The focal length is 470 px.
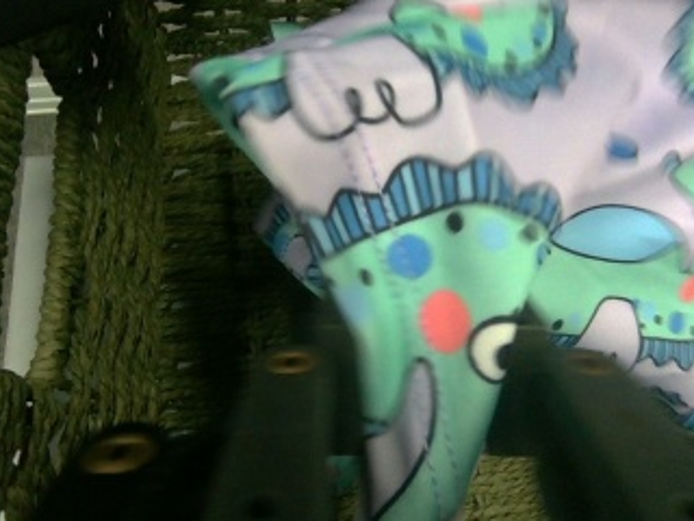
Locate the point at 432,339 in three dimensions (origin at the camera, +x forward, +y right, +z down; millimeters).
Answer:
(76, 14, 13)

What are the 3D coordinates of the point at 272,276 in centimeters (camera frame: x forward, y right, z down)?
(19.7, -3.1, 0.7)

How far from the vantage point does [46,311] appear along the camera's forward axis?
119mm

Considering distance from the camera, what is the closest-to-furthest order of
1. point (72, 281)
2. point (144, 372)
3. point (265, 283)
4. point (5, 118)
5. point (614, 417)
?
point (614, 417) → point (5, 118) → point (72, 281) → point (144, 372) → point (265, 283)

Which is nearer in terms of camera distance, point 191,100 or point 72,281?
point 72,281

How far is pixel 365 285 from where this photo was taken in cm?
7.6

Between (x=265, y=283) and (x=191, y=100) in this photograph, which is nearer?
(x=265, y=283)

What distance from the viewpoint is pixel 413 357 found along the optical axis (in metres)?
0.076

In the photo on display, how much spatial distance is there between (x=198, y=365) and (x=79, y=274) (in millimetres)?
65

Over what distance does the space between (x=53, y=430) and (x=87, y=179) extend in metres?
0.075

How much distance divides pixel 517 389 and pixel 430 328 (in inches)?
0.67

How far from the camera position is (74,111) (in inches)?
5.44

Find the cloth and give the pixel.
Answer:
[558,140]

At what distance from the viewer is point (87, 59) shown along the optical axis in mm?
147

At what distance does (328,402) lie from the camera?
2.49 inches

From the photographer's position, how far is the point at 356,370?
0.246ft

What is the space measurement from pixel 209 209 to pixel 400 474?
0.155m

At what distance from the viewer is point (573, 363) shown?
2.78 inches
